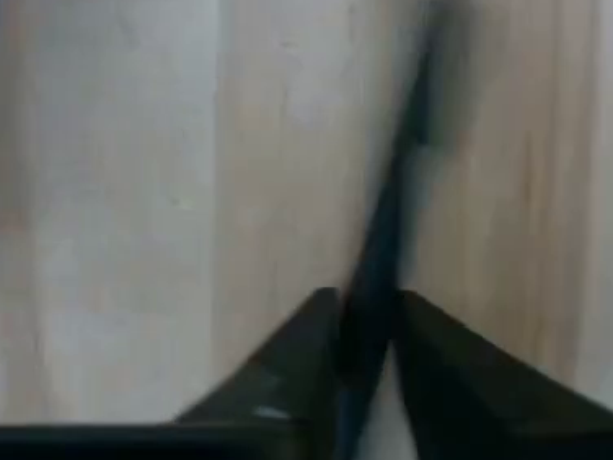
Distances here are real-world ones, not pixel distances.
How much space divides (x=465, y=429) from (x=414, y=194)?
4.9 centimetres

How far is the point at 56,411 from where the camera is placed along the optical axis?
0.108 metres

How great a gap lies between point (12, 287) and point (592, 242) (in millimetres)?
118

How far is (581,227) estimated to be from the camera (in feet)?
0.353

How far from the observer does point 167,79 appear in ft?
0.335

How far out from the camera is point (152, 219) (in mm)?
105

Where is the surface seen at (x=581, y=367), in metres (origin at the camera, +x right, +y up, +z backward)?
(0.058, -0.029, -0.111)

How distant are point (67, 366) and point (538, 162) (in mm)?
104

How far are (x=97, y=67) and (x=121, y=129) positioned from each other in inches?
0.50

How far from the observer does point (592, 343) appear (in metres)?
0.111

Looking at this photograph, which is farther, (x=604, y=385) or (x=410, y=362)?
(x=604, y=385)

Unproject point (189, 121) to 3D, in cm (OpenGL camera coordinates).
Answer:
(-2.3, 2.1, -10.3)

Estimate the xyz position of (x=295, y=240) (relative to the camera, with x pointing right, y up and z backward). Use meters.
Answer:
(-0.002, -0.002, -0.106)

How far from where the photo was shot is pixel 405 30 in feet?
0.336

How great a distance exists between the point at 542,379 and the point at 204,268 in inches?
2.55

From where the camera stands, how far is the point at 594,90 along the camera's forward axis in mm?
105

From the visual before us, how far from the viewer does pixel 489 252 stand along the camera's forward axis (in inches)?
4.18

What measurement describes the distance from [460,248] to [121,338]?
70 millimetres

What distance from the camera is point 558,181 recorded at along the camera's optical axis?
107 mm
